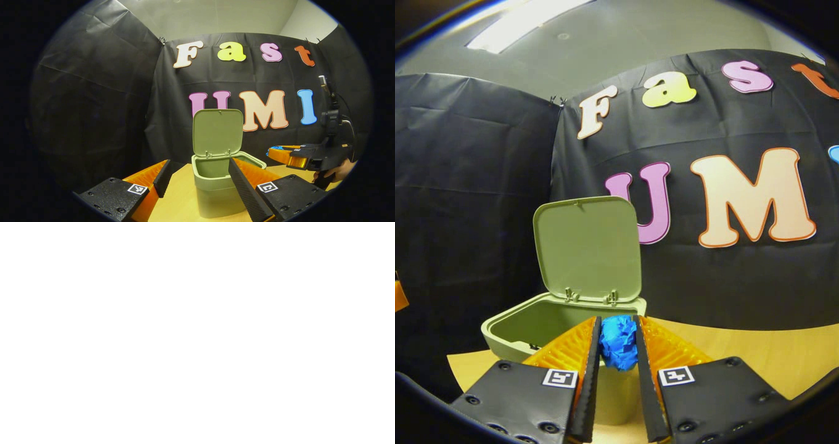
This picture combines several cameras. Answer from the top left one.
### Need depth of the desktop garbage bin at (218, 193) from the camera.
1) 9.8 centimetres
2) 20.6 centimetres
2) 20.6 centimetres

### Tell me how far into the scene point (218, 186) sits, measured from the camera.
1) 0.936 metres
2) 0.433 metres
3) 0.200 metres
3) 0.200 metres

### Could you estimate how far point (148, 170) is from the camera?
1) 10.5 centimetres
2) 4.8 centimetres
1) 10.5 centimetres

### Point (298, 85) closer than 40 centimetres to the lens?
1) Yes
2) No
2) No

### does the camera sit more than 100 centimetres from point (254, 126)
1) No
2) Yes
1) No

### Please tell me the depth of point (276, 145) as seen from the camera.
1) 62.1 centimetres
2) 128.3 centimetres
1) 62.1 centimetres

